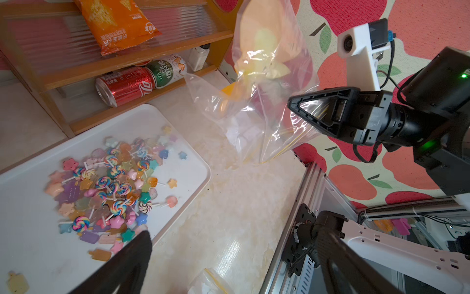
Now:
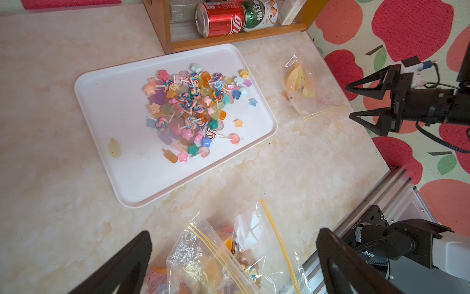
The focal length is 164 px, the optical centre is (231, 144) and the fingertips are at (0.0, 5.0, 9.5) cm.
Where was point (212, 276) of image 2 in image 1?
out of view
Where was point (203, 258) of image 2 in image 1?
out of view
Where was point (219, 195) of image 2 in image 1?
[168, 268]
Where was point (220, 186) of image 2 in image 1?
[167, 257]
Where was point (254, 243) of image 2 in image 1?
out of view
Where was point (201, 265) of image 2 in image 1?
out of view
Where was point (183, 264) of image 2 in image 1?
out of view
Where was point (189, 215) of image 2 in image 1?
out of view
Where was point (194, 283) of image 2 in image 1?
out of view
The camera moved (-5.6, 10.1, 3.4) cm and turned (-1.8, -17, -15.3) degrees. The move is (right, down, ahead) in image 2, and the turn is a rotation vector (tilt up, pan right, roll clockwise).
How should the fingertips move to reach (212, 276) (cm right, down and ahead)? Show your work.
In image 1: out of view, so can't triangulate
Estimated depth ≈ 23.0 cm
Right of the camera ≈ -2.8 cm
Down from the camera ≈ 17.3 cm
Offset = (right, down, depth) − fingertips = (-2.8, 17.3, 23.0) − (0.0, 5.0, 9.5) = (-2.8, 12.3, 13.5) cm
Would the fingertips close on that exact spot? no
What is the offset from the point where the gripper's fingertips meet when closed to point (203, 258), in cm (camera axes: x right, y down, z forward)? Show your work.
In image 1: out of view, so can't triangulate
Estimated depth ≈ 23.0 cm
Right of the camera ≈ -4.0 cm
Down from the camera ≈ 15.0 cm
Offset = (right, down, depth) − fingertips = (-4.0, 15.0, 23.0) − (0.0, 5.0, 9.5) = (-4.0, 10.0, 13.5) cm
Would the fingertips close on that exact spot? no
